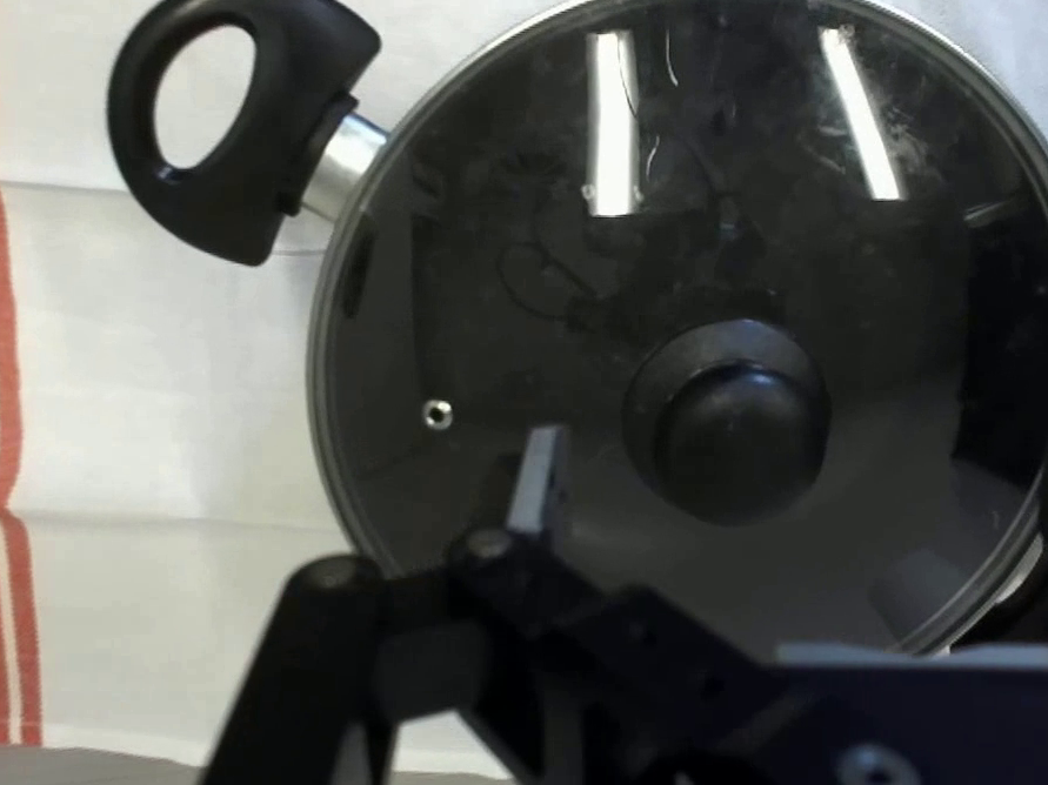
Determine whether the round black knob seen at column 725, row 407 is narrower than 20 millimetres. Return a boolean. -> false
Identify the one closer to the camera: the round black knob seen at column 725, row 407 or the lid. -> the round black knob
What's the range from the camera to the white cloth? -> 400 millimetres
